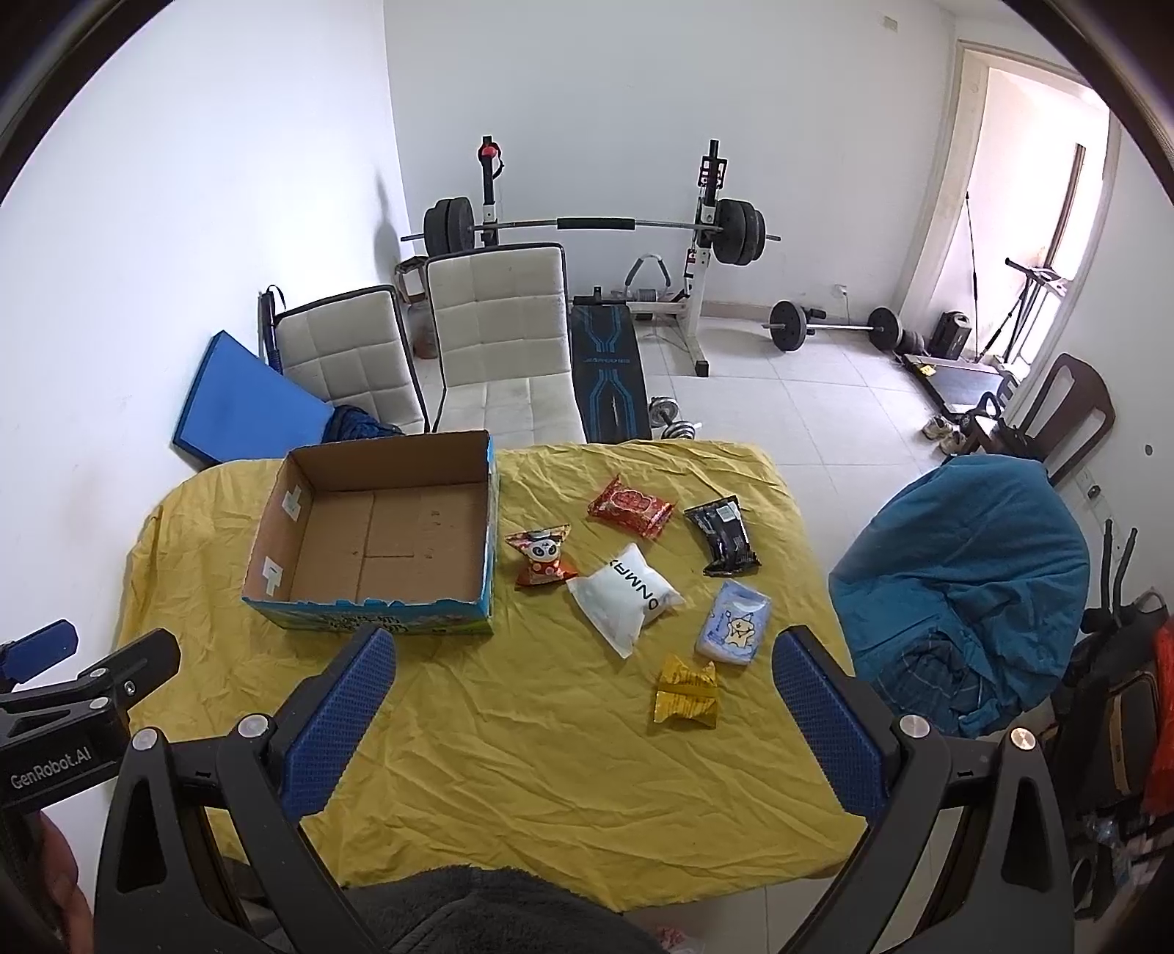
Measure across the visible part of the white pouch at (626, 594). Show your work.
True size ≈ 10.3 cm
Edges: (593, 624), (655, 570)
Apparent size = √((655 - 593)² + (624 - 570)²) = 82 px
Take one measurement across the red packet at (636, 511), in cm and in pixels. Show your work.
True size ≈ 10.6 cm
Edges: (599, 494), (664, 525)
Apparent size = √((664 - 599)² + (525 - 494)²) = 72 px
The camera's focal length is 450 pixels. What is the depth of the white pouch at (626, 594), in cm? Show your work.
Distance from the camera = focal length · true size / apparent size = 450 · 10.3 / 82 = 56.5 cm
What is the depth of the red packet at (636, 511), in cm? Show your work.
Distance from the camera = focal length · true size / apparent size = 450 · 10.6 / 72 = 66.2 cm
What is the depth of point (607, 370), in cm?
181.3
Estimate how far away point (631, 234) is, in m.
1.958
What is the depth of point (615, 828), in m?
0.402
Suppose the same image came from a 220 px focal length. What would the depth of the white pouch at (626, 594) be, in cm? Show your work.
Distance from the camera = focal length · true size / apparent size = 220 · 10.3 / 82 = 27.6 cm
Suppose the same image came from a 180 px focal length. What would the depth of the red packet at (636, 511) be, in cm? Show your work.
Distance from the camera = focal length · true size / apparent size = 180 · 10.6 / 72 = 26.5 cm
